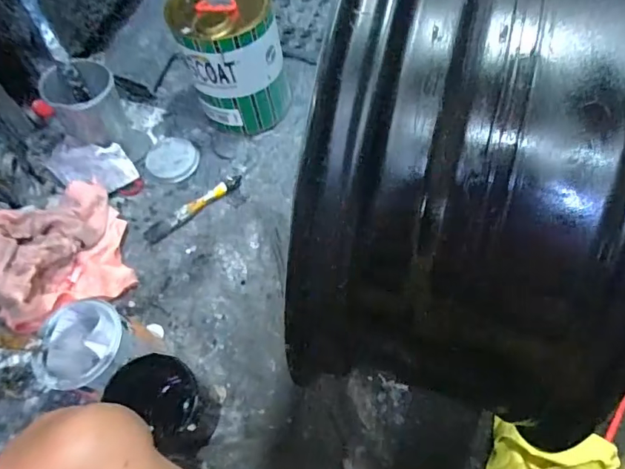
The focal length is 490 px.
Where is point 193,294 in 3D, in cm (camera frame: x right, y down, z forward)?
(-17.9, 9.2, 76.4)

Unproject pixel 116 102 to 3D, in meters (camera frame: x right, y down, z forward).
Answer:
(-0.311, -0.211, 0.811)

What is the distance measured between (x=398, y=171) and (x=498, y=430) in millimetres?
468

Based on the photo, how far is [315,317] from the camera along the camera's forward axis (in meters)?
0.360

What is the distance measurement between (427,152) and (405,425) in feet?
1.544

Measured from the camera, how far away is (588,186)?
0.946 ft

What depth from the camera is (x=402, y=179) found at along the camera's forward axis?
1.077ft

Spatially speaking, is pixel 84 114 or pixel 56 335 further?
pixel 84 114

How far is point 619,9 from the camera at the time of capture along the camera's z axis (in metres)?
0.305

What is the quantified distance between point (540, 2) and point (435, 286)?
0.207 m

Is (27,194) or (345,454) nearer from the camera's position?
(345,454)

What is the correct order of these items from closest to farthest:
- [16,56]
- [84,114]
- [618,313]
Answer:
1. [618,313]
2. [84,114]
3. [16,56]

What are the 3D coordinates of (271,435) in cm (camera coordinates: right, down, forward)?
(-5.2, 26.2, 64.7)

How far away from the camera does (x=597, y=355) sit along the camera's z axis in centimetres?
31.1

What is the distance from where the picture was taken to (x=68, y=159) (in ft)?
2.744

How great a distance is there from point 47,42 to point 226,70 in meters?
0.263

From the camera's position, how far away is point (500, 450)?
619 millimetres

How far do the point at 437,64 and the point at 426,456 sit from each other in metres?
0.529

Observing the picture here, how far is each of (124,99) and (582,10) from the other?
2.724 feet

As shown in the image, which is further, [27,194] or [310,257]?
[27,194]

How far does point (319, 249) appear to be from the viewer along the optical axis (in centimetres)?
34.1

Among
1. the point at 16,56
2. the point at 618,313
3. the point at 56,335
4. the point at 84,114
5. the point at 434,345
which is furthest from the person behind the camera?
the point at 16,56

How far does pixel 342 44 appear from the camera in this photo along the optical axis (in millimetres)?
308
